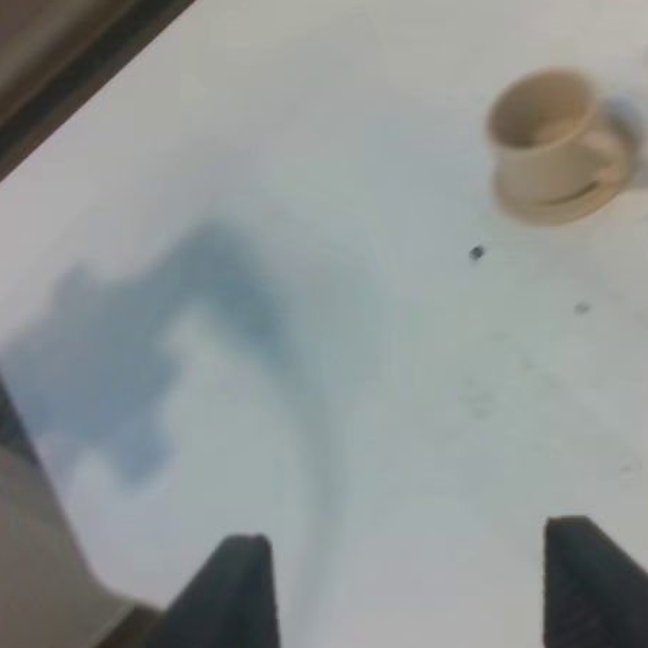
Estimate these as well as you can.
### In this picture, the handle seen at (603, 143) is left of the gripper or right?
Right

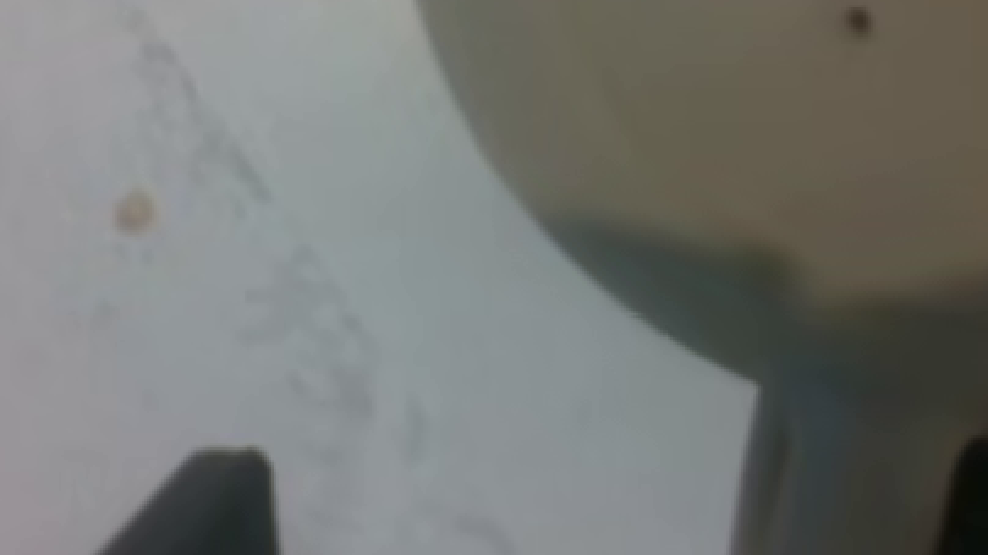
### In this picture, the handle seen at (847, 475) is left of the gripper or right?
Right

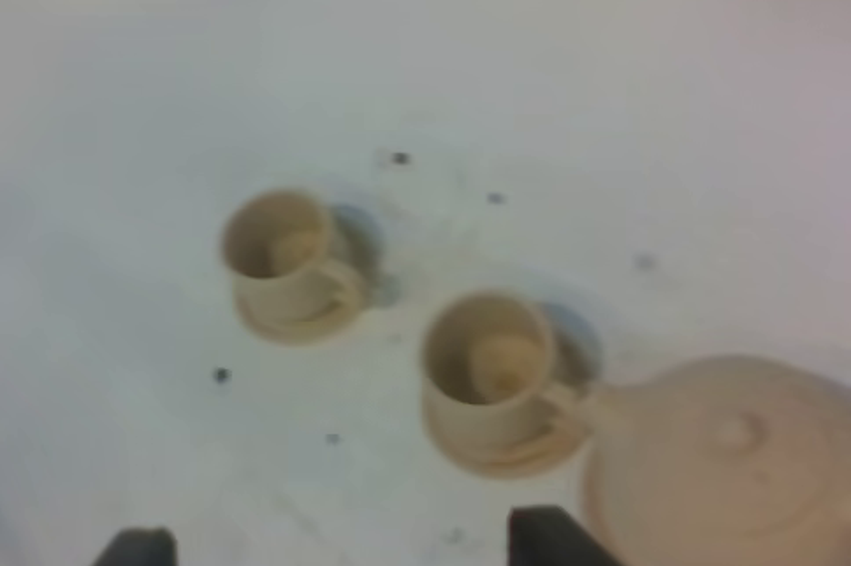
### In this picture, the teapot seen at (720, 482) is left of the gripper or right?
Right

